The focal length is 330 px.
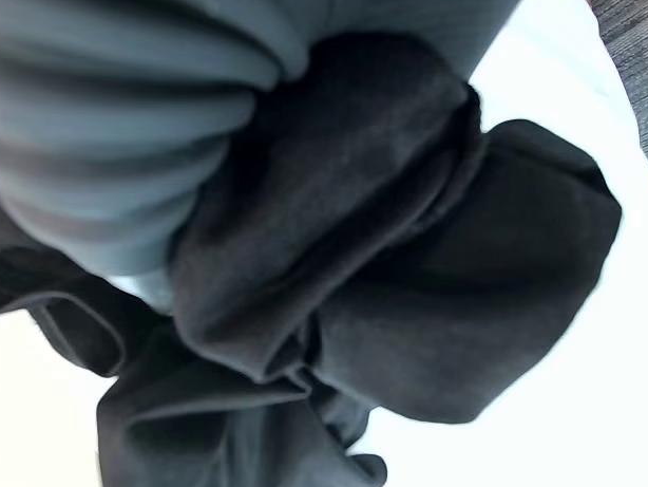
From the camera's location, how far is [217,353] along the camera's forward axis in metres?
0.07

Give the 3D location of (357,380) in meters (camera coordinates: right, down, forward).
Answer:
(0.008, 0.031, 0.075)

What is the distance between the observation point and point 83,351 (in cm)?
8.7

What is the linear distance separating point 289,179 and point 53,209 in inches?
1.76

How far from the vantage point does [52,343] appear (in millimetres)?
92

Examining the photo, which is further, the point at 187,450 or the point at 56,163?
the point at 187,450

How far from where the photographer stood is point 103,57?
47 mm

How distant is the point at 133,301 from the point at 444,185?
7.8 cm

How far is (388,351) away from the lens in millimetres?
71

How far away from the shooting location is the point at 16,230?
86 mm

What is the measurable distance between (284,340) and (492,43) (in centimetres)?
7.2

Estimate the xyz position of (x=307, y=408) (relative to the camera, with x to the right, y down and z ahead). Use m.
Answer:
(-0.005, 0.049, 0.097)

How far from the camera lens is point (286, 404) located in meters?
0.10

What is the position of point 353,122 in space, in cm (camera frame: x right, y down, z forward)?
(0.5, -2.1, 5.9)

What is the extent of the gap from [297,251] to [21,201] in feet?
0.17

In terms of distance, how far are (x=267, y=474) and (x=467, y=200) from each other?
9.2cm

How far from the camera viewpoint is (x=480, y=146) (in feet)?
0.23

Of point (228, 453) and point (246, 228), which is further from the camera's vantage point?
point (228, 453)

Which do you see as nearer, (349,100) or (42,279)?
(349,100)

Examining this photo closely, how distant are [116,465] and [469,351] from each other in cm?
8.2

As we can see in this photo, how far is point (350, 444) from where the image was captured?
11.5cm
